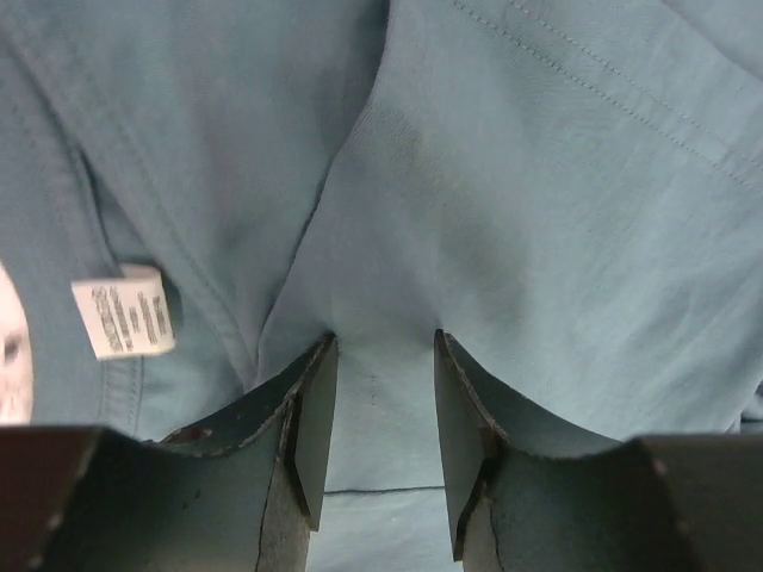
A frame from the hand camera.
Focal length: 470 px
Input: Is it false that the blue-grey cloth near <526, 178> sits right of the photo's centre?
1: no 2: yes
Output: 1
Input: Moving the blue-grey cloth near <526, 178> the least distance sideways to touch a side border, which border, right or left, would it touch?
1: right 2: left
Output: 1
